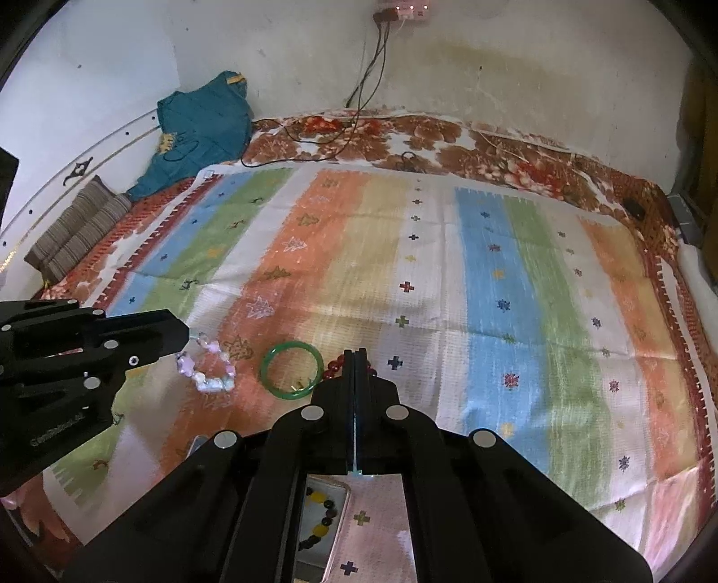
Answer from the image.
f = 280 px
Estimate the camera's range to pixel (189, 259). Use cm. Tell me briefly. The depth of pixel (189, 259) is 43.1cm.
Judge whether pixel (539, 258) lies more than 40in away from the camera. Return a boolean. False
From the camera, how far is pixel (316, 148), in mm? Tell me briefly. The estimated depth of pixel (316, 148) from the camera is 711mm.
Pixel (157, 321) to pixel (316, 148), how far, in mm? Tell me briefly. Pixel (157, 321) and pixel (316, 148) sit about 741mm from each other.
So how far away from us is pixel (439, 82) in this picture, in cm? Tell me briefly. The estimated depth of pixel (439, 82) from the camera is 65.0cm.
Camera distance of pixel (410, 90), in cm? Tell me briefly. Pixel (410, 90) has a depth from the camera of 70.0cm.
